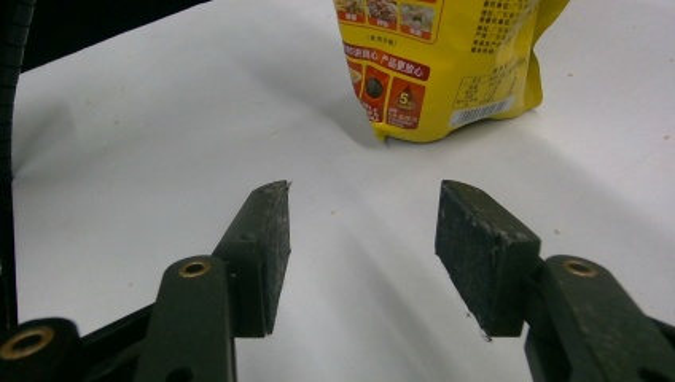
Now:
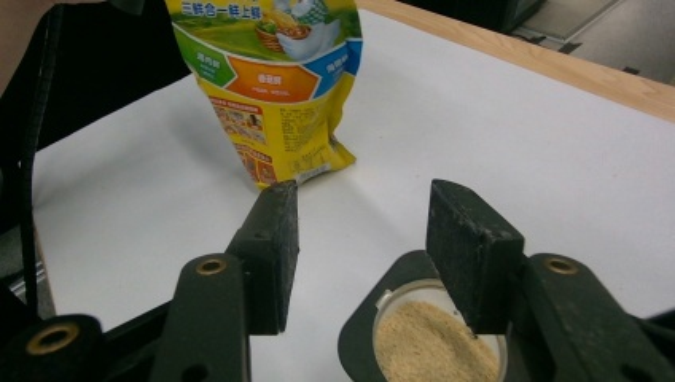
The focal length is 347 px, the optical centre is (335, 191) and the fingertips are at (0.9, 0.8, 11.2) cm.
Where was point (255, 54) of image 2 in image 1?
out of view
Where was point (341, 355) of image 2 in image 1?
out of view
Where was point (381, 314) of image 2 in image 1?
out of view
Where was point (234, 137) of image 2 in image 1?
[354, 32]
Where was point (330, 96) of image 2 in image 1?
out of view
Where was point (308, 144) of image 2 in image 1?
[510, 44]
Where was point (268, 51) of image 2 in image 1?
out of view
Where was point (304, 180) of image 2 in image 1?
[461, 126]
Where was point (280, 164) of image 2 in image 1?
[445, 83]
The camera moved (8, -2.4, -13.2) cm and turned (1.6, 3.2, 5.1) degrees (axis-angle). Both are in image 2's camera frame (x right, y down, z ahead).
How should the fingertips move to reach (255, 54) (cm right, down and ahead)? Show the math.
Match in image 1: out of view, so can't triangulate
Depth: about 23.1 cm
Right of the camera = (x - centre x) * depth / focal length = (255 - 335) * 23.1 / 347 = -5.3 cm
Down from the camera = (y - centre y) * depth / focal length = (54 - 191) * 23.1 / 347 = -9.1 cm
From the fingertips = (right, down, depth) - fingertips = (-5.3, -9.1, 23.1) - (0.9, 0.8, 11.2) = (-6.2, -9.9, 11.9) cm
Would closing now pinch that exact spot? no
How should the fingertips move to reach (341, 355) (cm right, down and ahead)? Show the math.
Match in image 1: out of view, so can't triangulate
Depth: about 15.3 cm
Right of the camera = (x - centre x) * depth / focal length = (341 - 335) * 15.3 / 347 = 0.3 cm
Down from the camera = (y - centre y) * depth / focal length = (355 - 191) * 15.3 / 347 = 7.2 cm
From the fingertips = (right, down, depth) - fingertips = (0.3, 7.2, 15.3) - (0.9, 0.8, 11.2) = (-0.6, 6.4, 4.1) cm
Would closing now pinch that exact spot? no
